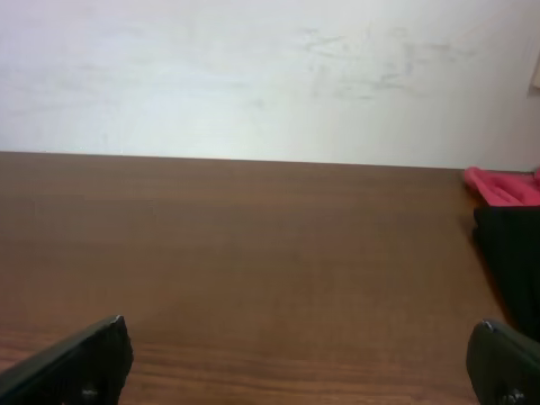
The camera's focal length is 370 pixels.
Which has more distance from the camera: the spot at pixel column 19, row 119 or the spot at pixel column 451, row 288? spot at pixel column 19, row 119
Given the spot at pixel column 529, row 167 and the spot at pixel column 5, row 217, return the one closer to the camera. spot at pixel column 5, row 217
Straight-line distance, the spot at pixel column 19, row 119 to the spot at pixel column 451, row 288, in centimetres? Number only. 71.6
